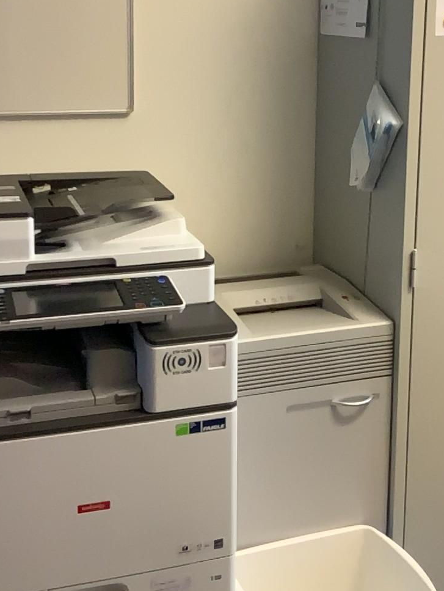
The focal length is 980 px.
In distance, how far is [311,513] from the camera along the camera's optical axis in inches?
94.0

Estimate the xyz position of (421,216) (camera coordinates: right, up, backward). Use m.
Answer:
(0.46, 0.18, -2.22)

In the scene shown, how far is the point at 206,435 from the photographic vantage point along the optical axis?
197cm

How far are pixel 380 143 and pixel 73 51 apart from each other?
782 mm

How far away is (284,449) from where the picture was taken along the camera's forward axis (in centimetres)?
230

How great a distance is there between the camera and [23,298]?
190 cm

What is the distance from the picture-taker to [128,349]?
6.36 feet

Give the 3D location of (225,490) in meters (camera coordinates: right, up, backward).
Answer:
(0.01, -0.39, -2.03)

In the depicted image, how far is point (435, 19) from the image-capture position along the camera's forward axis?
82.4 inches

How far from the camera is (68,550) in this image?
6.41 feet

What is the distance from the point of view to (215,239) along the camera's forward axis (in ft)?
8.66

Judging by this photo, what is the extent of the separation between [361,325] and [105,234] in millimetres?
640

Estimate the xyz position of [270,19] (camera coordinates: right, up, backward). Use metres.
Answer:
(0.13, 0.72, -2.50)

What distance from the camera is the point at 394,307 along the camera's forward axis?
228cm
